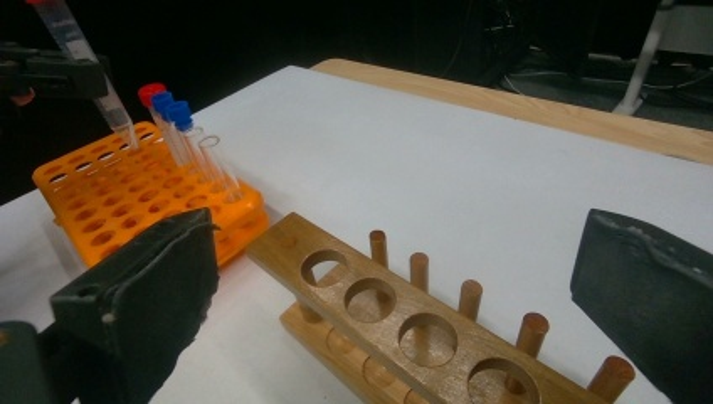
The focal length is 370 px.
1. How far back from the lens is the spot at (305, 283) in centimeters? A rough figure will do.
about 17 centimetres
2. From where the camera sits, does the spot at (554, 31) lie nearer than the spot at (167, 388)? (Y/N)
N
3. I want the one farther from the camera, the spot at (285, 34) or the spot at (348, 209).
the spot at (285, 34)
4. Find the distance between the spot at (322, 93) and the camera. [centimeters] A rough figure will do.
about 53 centimetres
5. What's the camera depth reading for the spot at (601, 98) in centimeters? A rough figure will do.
about 163 centimetres
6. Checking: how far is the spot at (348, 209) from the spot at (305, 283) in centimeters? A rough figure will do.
about 17 centimetres
